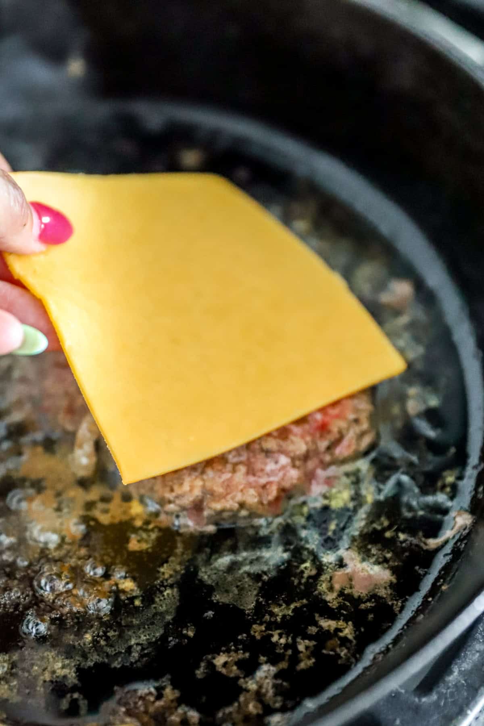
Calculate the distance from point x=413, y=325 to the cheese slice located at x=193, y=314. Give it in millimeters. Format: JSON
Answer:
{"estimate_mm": 67}
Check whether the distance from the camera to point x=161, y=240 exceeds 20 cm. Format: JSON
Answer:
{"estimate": true}
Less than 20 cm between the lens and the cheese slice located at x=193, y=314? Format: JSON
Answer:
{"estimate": false}
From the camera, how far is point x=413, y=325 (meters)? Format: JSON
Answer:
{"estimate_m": 0.269}
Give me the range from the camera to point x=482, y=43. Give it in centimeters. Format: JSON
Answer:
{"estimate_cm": 25.8}
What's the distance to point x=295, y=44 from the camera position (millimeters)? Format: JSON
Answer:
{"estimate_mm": 279}
